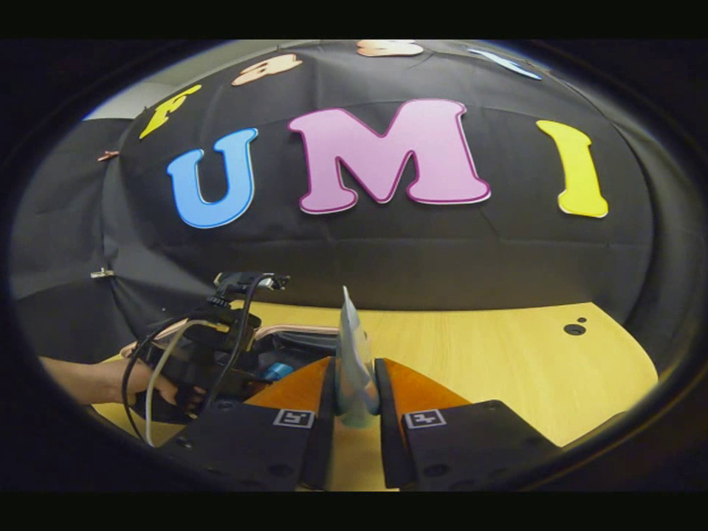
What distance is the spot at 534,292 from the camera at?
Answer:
Estimated at 0.409 m.
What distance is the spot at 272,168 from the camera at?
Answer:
Estimated at 0.431 m.
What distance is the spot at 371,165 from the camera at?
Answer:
Estimated at 0.388 m.
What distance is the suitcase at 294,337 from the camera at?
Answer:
Estimated at 0.387 m.
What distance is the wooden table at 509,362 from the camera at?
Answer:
Estimated at 0.267 m.
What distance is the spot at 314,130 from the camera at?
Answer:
Estimated at 0.371 m.
